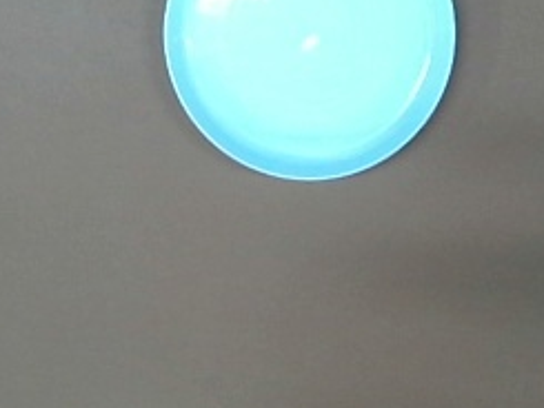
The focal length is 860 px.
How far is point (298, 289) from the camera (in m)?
0.588
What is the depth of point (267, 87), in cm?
56.4
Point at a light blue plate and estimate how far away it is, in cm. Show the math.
Position in the image: (307, 29)
Endpoints: (165, 33), (454, 33)
Span in pixels = 454 - 165 = 289 px
Real span: about 18.4 cm
Depth = focal length * real span / span in pixels = 860 * 18.4 / 289 = 54.8 cm
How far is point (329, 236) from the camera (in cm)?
58.3
